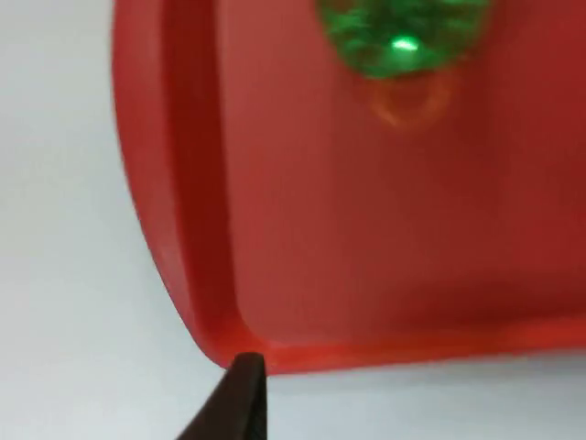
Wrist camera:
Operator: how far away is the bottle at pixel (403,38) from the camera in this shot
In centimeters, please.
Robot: 20.4 cm
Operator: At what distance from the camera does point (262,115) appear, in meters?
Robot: 0.228 m
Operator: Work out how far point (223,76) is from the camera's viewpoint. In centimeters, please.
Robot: 23.3 cm
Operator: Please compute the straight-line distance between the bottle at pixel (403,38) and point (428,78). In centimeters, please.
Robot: 1.9 cm
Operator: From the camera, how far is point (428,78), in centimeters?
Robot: 21.3 cm
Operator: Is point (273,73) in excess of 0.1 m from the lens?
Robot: yes
